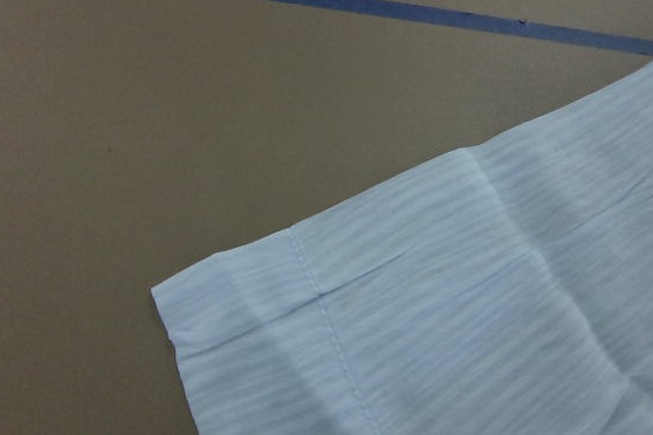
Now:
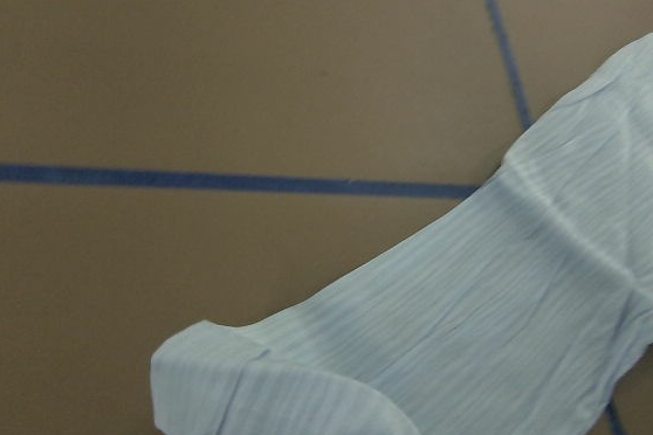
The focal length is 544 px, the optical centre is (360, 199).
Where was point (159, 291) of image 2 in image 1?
[318, 112]
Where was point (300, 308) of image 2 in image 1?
[476, 150]
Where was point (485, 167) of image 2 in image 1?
out of view
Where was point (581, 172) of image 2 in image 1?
out of view
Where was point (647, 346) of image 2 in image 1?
out of view
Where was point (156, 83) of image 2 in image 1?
out of view
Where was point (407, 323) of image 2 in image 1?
[599, 182]
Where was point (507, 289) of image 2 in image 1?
out of view
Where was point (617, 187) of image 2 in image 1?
out of view
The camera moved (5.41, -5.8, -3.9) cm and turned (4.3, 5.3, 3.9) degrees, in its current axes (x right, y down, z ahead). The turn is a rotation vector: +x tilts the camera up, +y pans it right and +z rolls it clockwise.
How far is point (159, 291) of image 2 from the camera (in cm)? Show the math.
Match in image 1: (318, 112)
Lens distortion: small
With the camera's turn undone = (318, 112) rotated by (-4.3, -5.3, -3.9) degrees = (263, 157)
Disparity in y = 157 - 291 = -134 px
Pixels from centre = 157 - 199 = -42 px
Depth = (focal length × move down - pixels from centre × move ahead) / disparity = (544 × (-5.8) - (-42) × (-3.9)) / (-134) = (-3155.2 - 163.8) / (-134) = -3319 / (-134) = 24.8 cm
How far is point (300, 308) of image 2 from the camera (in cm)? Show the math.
Match in image 1: (476, 150)
Lens distortion: small
With the camera's turn undone = (476, 150) rotated by (-4.3, -5.3, -3.9) degrees = (422, 185)
Disparity in y = 185 - 308 = -123 px
Pixels from centre = 185 - 199 = -14 px
Depth = (focal length × move down - pixels from centre × move ahead) / disparity = (544 × (-5.8) - (-14) × (-3.9)) / (-123) = (-3155.2 - 54.6) / (-123) = -3209.8 / (-123) = 26.1 cm
